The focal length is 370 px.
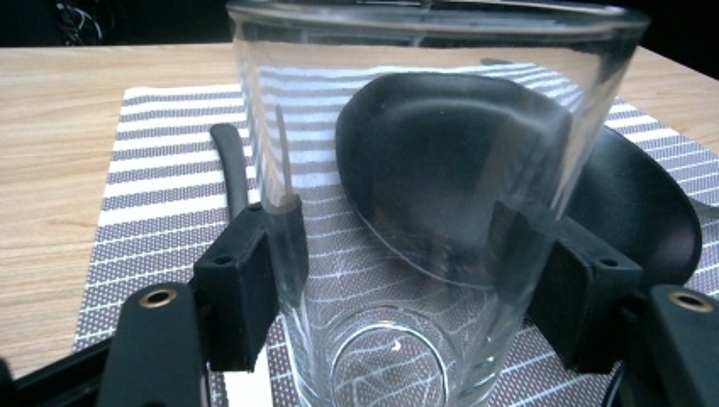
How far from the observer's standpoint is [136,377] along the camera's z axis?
0.165ft

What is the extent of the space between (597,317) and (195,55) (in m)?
0.38

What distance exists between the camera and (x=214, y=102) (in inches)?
11.21

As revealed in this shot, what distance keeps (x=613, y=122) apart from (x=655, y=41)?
115.4cm

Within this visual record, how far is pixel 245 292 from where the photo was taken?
0.236ft

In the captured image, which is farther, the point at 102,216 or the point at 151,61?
the point at 151,61

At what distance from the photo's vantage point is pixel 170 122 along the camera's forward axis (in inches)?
10.17

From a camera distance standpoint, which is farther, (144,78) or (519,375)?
(144,78)

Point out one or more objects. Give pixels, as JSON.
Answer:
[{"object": "clear drinking glass", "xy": [423, 195]}]

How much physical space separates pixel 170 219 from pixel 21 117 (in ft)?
0.50

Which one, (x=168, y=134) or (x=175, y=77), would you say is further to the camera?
(x=175, y=77)

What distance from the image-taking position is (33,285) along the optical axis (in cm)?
15.9

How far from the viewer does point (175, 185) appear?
213 millimetres

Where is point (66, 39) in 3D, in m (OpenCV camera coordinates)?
(-0.946, -0.531, 1.176)

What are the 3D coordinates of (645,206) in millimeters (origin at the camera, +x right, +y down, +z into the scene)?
(167, 1, 215)

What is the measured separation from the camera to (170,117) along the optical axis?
0.863 ft

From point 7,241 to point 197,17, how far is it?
1489mm

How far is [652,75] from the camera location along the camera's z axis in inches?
16.90
